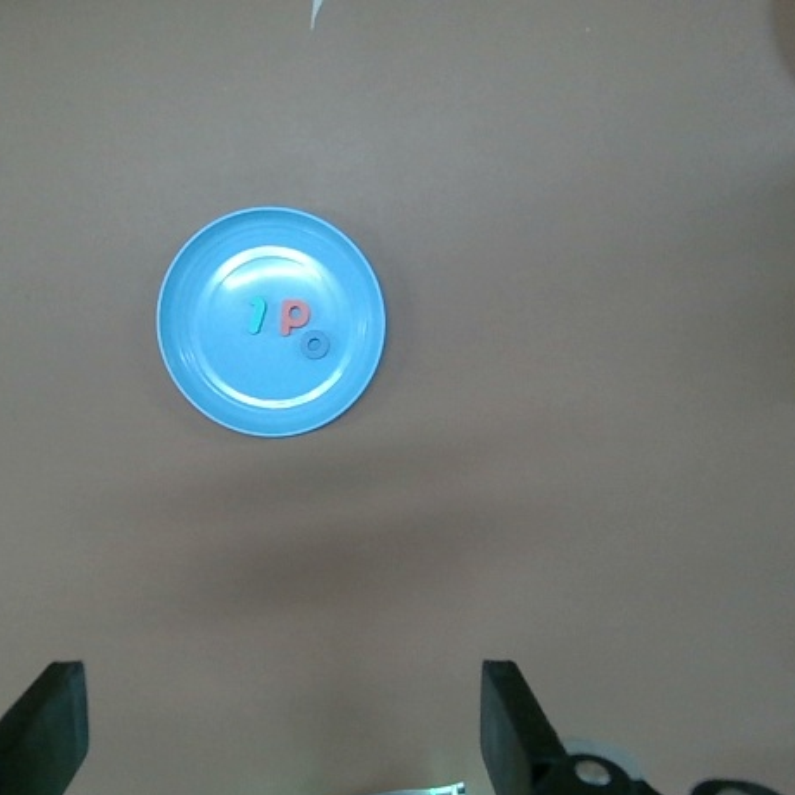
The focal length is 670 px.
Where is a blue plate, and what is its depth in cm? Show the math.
Position in the image: (272, 306)
Opposite edges: (271, 208), (271, 436)
Size in the image = 436 - 208 = 228 px
Actual size ≈ 19.7 cm
Distance = focal length · actual size / size in the image = 670 · 19.7 / 228 = 57.9 cm
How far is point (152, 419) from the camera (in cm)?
61.8
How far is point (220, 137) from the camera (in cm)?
57.4
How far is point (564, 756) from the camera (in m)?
0.113
